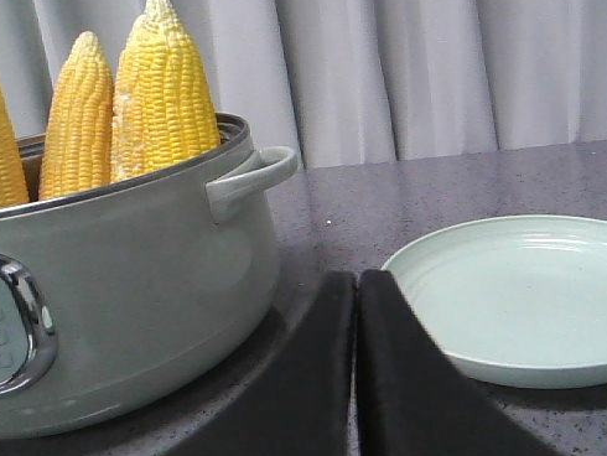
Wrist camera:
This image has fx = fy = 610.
> How far forward until the jaws are level with the corn at (76, 164)?
Approximately 31.8 cm
> How far ahead of your fingertips is the cream plate, counting only the way the gripper faces?
Approximately 24.0 cm
> Left of the end effector or right of it, where's the pot?
Left
> Give the horizontal offset in the image from the fingertips to the cream plate.
11.7 cm to the right
> which way to nudge the arm for the corn at (76, 164), left or right
Left
